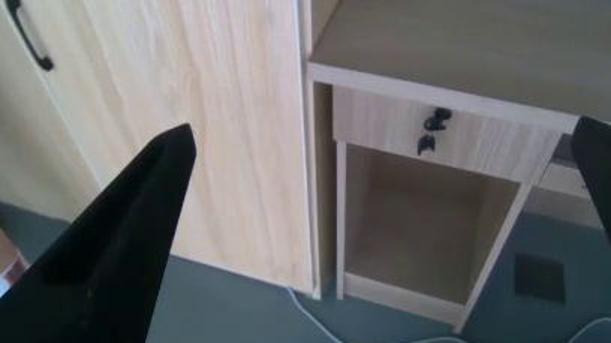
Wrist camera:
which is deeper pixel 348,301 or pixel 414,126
pixel 348,301

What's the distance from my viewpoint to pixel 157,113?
0.72 meters

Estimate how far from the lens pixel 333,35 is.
0.60 meters

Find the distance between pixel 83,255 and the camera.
0.09 meters

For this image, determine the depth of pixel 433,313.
0.98 meters

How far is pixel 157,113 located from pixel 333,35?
0.29 meters

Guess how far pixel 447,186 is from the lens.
1.07 meters

